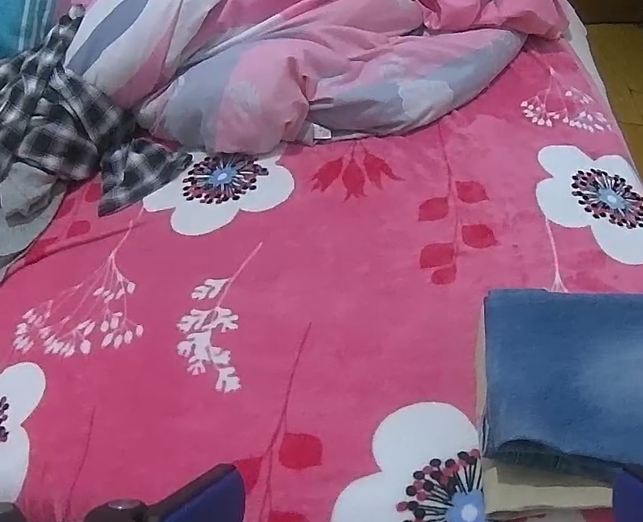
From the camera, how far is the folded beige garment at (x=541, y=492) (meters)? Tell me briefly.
It's 0.463 m away.
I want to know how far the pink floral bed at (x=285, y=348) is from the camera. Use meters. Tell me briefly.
I'd estimate 0.670 m.
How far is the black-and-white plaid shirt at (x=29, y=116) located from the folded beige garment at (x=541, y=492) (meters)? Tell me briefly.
0.935 m or so.
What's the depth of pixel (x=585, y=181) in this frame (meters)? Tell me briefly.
Pixel (x=585, y=181) sits about 0.815 m away.
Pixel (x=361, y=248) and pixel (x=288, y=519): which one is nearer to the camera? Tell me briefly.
Pixel (x=288, y=519) is in front.
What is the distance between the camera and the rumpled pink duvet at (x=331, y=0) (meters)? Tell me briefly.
0.976 m or so.
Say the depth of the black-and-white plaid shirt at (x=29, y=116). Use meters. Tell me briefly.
About 0.883 m.
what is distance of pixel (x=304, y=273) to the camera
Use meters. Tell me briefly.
0.756 m.
